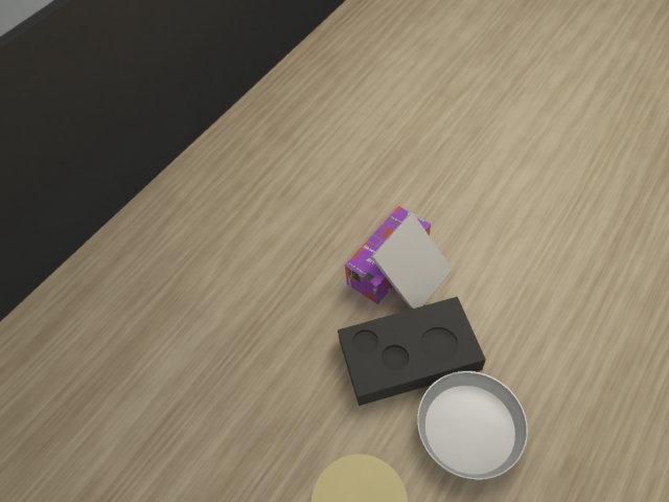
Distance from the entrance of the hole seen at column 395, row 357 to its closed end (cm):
0.6
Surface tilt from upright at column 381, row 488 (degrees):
90
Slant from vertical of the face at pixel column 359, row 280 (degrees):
1
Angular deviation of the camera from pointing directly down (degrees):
34
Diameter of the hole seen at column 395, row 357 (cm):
3.1
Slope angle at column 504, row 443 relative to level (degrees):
0
